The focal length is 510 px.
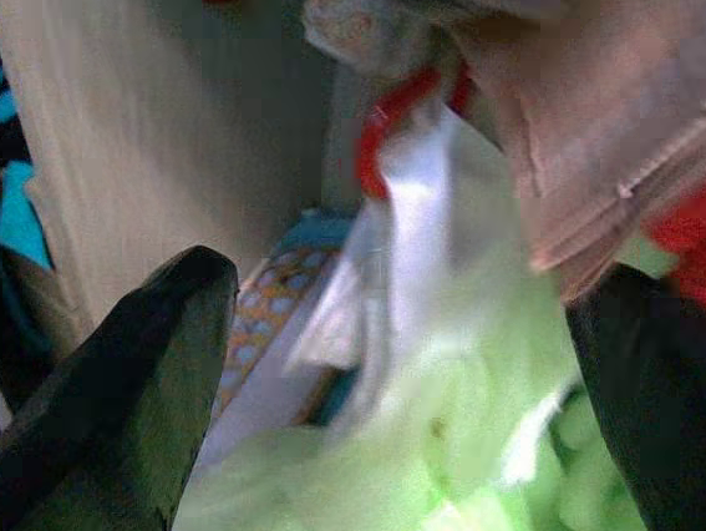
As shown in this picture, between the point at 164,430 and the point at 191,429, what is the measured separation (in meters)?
0.01

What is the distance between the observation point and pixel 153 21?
1.317ft

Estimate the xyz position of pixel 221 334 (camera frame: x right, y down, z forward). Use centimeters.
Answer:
(-2.4, 1.2, 9.2)

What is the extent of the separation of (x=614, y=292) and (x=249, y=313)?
1.889 ft

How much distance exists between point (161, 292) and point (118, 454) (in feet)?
0.08

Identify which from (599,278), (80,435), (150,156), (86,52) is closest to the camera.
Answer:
(80,435)

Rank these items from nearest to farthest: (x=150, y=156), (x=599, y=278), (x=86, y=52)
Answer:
(x=599, y=278) < (x=86, y=52) < (x=150, y=156)

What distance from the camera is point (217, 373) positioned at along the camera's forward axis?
9.2 centimetres

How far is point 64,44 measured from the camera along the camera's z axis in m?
0.36

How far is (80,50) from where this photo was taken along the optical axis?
14.40 inches

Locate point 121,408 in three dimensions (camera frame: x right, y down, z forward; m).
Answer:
(-0.026, 0.016, 0.058)

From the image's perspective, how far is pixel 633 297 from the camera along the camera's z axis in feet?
0.26

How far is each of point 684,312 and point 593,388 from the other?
22mm

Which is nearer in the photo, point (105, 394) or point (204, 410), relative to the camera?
point (105, 394)

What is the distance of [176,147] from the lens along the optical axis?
0.47 metres

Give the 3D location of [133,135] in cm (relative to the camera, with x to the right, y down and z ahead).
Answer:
(-18.6, -11.0, 42.9)

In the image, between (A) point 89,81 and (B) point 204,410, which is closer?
(B) point 204,410

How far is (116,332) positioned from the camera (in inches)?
2.67

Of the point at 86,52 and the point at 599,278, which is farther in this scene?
the point at 86,52

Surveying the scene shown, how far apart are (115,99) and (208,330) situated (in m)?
0.39

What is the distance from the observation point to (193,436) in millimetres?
81

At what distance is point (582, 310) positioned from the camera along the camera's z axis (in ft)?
0.29

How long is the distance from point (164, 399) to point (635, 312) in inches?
2.72
